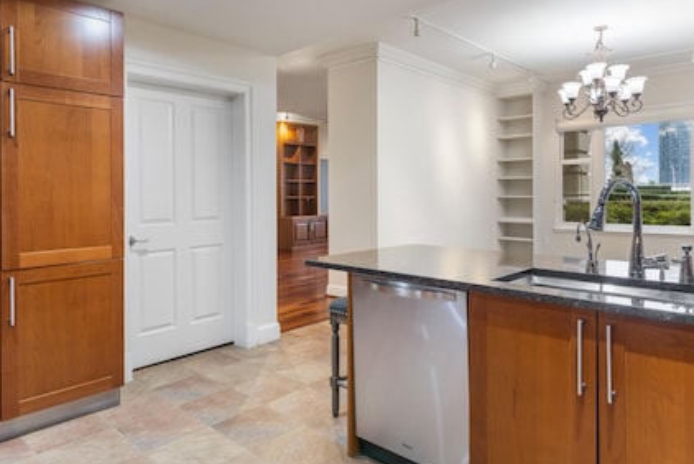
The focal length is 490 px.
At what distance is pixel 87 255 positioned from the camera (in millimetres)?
2745

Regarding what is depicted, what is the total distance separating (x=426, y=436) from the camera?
2.13 m

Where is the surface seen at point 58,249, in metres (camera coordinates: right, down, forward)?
(-1.56, 0.08, 2.62)

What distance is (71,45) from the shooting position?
257 centimetres

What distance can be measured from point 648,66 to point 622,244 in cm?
214

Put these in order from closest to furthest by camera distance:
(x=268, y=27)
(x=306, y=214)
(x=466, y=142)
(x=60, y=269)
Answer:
(x=60, y=269), (x=268, y=27), (x=466, y=142), (x=306, y=214)

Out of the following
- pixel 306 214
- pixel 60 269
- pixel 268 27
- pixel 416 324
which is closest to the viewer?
pixel 416 324

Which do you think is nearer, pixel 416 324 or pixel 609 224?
pixel 416 324

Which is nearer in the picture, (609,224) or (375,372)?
(375,372)

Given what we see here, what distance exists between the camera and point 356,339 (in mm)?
2344

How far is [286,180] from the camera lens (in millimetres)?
10014

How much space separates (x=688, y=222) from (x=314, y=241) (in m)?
6.59

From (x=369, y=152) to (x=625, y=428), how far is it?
3.63m

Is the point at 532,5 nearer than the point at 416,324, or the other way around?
the point at 416,324

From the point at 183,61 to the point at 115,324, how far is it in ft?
6.08

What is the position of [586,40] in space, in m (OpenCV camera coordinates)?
(2.33, -1.87, 4.60)

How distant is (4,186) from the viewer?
7.86 feet

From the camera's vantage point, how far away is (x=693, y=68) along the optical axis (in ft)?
17.6

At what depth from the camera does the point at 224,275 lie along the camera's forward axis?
4.00 metres

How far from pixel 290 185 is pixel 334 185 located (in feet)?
16.6

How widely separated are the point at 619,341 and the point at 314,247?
8.68m

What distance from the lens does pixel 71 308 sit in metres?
2.72

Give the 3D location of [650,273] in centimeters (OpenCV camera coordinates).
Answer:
(120, 16, 196)
